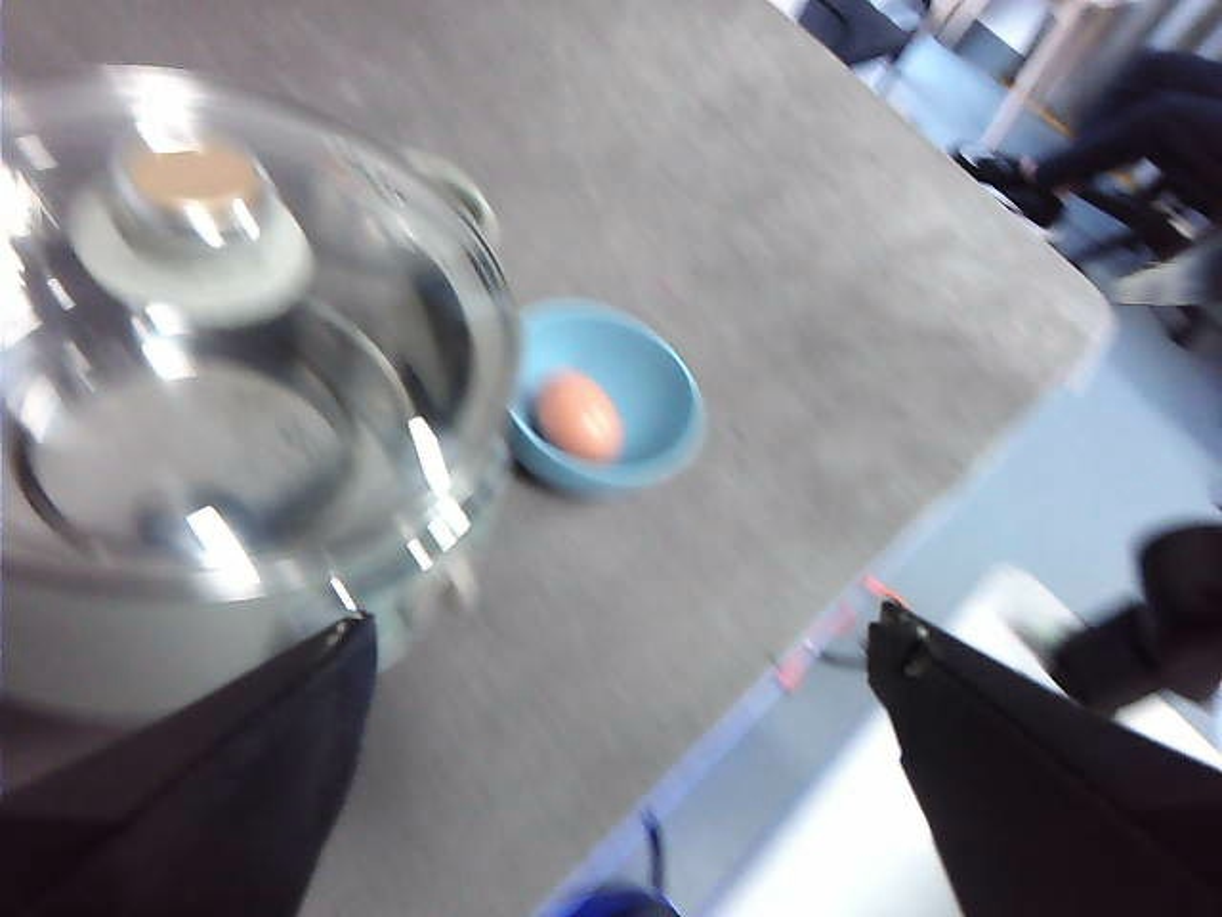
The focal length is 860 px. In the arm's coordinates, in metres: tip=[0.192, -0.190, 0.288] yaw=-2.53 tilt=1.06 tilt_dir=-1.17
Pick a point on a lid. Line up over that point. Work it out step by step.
Lid: pixel (210, 363)
Spot straight below the gripper: below the picture
Gap right in the picture ~ -0.124 m
Gap up in the picture ~ 0.230 m
Picture right, in the arm's axes = (cos(yaw), sin(yaw)) = (cos(-2.53), sin(-2.53)) = (-0.819, -0.574)
Picture up, in the arm's axes = (-sin(yaw), cos(yaw)) = (0.574, -0.819)
Move = gap right * picture right + gap up * picture up = -0.124 * (-0.819, -0.574) + 0.230 * (0.574, -0.819) = (0.234, -0.117) m
Target = tip + move = (0.192, -0.190) + (0.234, -0.117) = (0.426, -0.307) m
Distance to move = sqrt(0.234**2 + (-0.117)**2) = 0.262 m
Lined up before moving (within 0.02 m)? 0.262 >= 0.02, so no
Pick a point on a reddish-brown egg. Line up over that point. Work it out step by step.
Reddish-brown egg: pixel (579, 413)
Spot straight below the gripper: below the picture
Gap right in the picture ~ 0.059 m
Gap up in the picture ~ 0.255 m
Picture right, in the arm's axes = (cos(yaw), sin(yaw)) = (cos(-2.53), sin(-2.53)) = (-0.819, -0.574)
Picture up, in the arm's axes = (-sin(yaw), cos(yaw)) = (0.574, -0.819)
Move = gap right * picture right + gap up * picture up = 0.059 * (-0.819, -0.574) + 0.255 * (0.574, -0.819) = (0.098, -0.243) m
Target = tip + move = (0.192, -0.190) + (0.098, -0.243) = (0.290, -0.433) m
Distance to move = sqrt(0.098**2 + (-0.243)**2) = 0.262 m
Lined up before moving (within 0.02 m)? 0.262 >= 0.02, so no
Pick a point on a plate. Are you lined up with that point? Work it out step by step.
Plate: pixel (642, 394)
Spot straight below the gripper: below the picture
Gap right in the picture ~ 0.099 m
Gap up in the picture ~ 0.288 m
Picture right, in the arm's axes = (cos(yaw), sin(yaw)) = (cos(-2.53), sin(-2.53)) = (-0.819, -0.574)
Picture up, in the arm's axes = (-sin(yaw), cos(yaw)) = (0.574, -0.819)
Move = gap right * picture right + gap up * picture up = 0.099 * (-0.819, -0.574) + 0.288 * (0.574, -0.819) = (0.084, -0.293) m
Target = tip + move = (0.192, -0.190) + (0.084, -0.293) = (0.276, -0.483) m
Distance to move = sqrt(0.084**2 + (-0.293)**2) = 0.305 m
Lined up (within 0.02 m)? 0.305 >= 0.02, so no
